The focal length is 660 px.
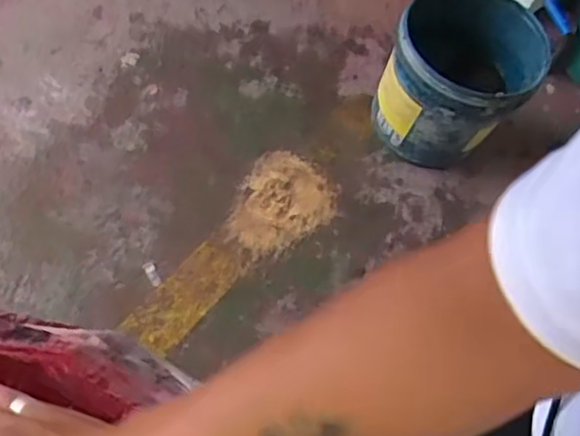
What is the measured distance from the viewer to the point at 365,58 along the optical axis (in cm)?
178.4

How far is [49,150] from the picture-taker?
58.09 inches

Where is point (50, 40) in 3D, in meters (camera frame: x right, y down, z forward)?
(-0.623, -0.460, 1.649)

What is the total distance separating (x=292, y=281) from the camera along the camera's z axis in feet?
4.570

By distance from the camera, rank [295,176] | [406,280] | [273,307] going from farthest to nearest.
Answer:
[295,176]
[273,307]
[406,280]

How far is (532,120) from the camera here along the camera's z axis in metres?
1.610

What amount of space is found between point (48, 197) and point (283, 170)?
0.527 meters

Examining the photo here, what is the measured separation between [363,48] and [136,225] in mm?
819

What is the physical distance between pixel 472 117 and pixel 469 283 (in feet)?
3.687

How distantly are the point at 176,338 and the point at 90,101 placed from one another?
633 millimetres

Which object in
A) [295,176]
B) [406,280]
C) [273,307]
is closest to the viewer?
[406,280]

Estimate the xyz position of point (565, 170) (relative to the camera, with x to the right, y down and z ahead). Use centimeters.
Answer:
(11.5, -2.0, 28.4)

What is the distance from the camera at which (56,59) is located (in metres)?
1.568

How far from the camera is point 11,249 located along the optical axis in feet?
4.336

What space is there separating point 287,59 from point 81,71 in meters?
0.558

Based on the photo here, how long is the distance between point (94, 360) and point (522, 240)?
43.1cm

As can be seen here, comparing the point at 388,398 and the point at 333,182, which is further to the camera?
the point at 333,182

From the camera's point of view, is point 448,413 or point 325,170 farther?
point 325,170

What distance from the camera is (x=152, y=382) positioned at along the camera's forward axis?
0.643m

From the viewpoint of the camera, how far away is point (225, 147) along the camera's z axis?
5.134 feet

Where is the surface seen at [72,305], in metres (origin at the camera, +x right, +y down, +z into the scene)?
(-0.425, 0.171, 1.279)

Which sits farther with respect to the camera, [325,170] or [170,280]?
[325,170]

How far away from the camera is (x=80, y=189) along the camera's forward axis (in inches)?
55.95
